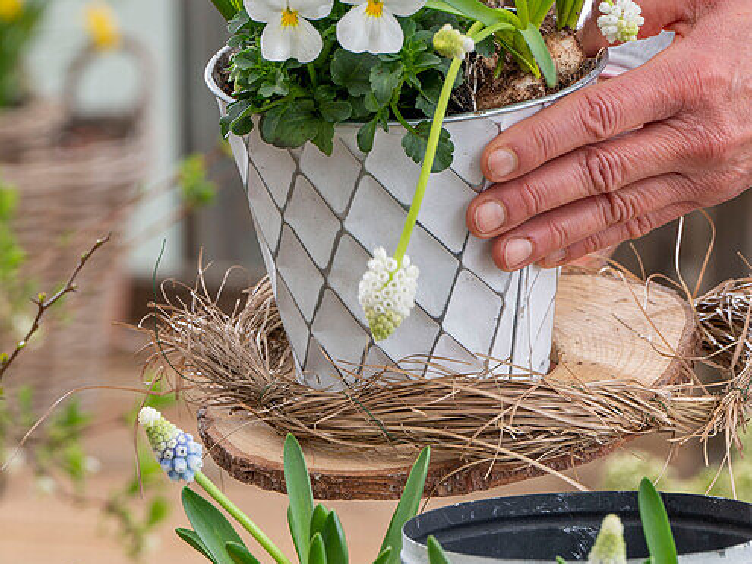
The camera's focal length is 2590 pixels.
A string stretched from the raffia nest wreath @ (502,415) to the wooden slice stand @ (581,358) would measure 10 cm.
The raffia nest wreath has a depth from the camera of 104 cm.
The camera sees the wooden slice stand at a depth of 114 cm.
